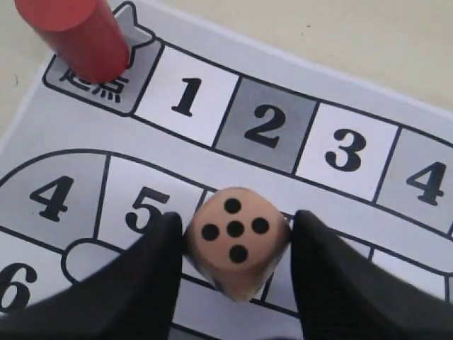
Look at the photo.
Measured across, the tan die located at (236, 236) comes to 3.0 centimeters.
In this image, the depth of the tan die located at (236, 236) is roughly 10.5 centimeters.
